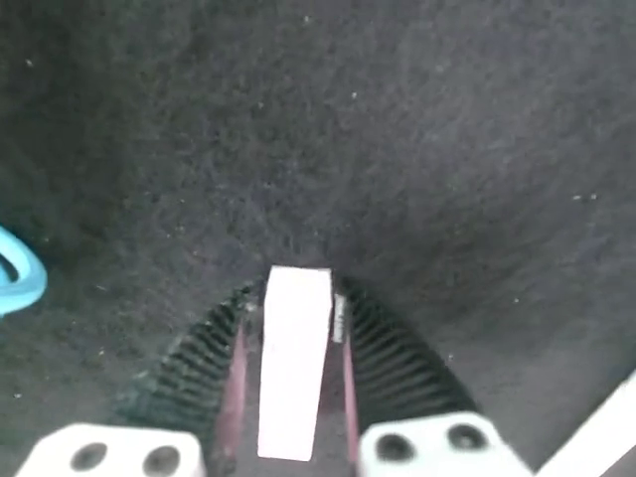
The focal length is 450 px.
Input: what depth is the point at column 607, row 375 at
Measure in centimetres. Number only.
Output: 12.9
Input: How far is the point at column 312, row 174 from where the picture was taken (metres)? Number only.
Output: 0.106
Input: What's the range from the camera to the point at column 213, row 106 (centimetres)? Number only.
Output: 10.0
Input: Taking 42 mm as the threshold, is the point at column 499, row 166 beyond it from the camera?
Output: Yes.
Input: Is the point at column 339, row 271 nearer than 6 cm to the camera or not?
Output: No.
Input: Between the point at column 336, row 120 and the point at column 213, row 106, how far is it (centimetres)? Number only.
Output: 2.7
